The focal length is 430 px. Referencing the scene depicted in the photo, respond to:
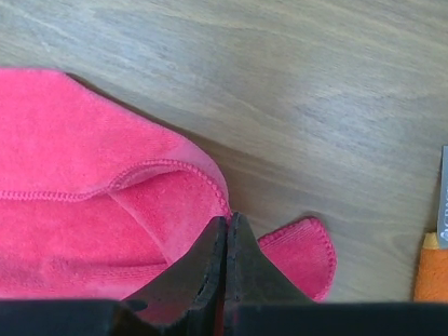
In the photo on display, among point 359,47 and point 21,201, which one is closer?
point 359,47

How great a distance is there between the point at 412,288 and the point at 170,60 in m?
0.204

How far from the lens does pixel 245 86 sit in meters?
0.251

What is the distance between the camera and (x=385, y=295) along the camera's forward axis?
26.1cm

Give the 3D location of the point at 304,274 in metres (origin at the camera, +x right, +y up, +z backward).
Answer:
(0.047, -0.063, -0.250)

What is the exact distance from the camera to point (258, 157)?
25.7cm

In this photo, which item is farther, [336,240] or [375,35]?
[336,240]

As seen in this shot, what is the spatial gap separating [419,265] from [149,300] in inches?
8.75

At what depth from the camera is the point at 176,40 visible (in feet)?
0.826

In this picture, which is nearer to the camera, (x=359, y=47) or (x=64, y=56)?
(x=359, y=47)

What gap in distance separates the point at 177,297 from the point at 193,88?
189 mm

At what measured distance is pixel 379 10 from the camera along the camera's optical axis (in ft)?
0.774

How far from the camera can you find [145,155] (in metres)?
0.248

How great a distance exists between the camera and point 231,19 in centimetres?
24.6

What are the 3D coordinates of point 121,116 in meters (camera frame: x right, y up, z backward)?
(-0.060, 0.030, -0.252)

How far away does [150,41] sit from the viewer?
0.254m

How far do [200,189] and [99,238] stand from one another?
7.5cm
